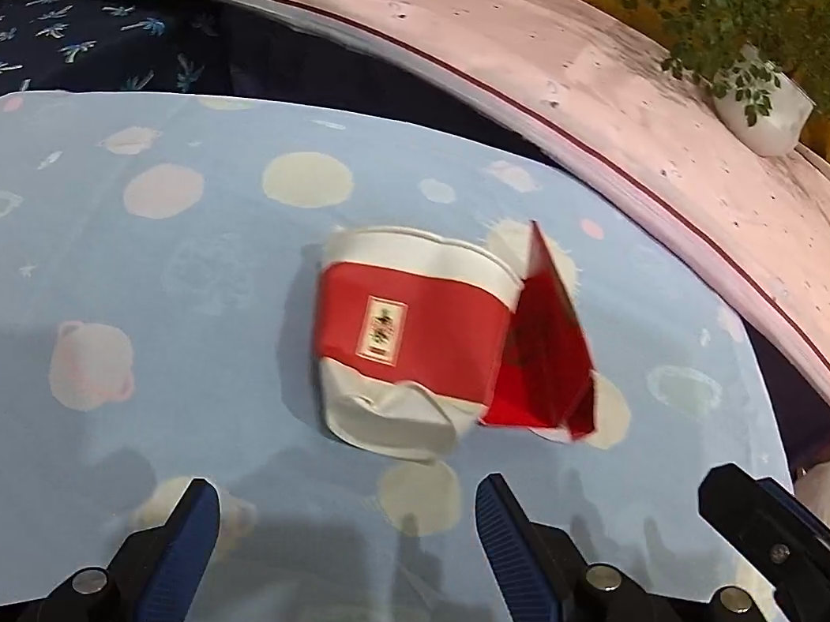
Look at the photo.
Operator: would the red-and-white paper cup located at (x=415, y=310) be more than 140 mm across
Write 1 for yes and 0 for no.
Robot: 0
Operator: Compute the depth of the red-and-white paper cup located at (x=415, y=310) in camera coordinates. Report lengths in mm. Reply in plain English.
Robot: The red-and-white paper cup located at (x=415, y=310) is at a depth of 192 mm.
